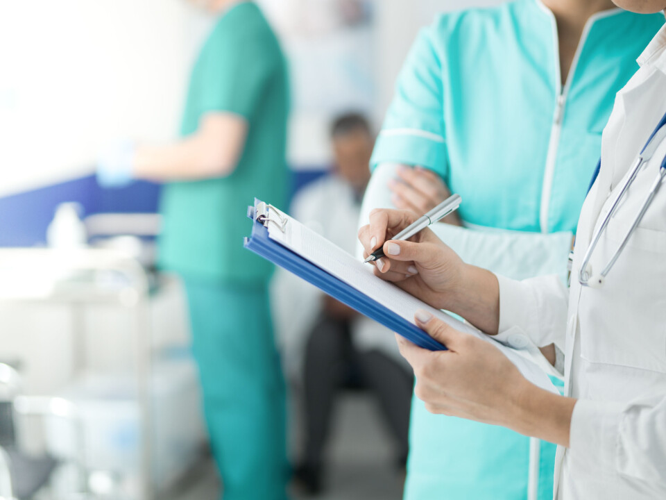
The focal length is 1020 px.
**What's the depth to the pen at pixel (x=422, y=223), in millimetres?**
1179mm

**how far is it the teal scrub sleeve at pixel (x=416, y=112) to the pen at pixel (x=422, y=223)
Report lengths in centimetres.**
24.9cm

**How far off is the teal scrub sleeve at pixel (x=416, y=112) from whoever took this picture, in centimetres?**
137.4cm

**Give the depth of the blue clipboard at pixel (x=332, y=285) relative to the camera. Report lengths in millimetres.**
1056mm

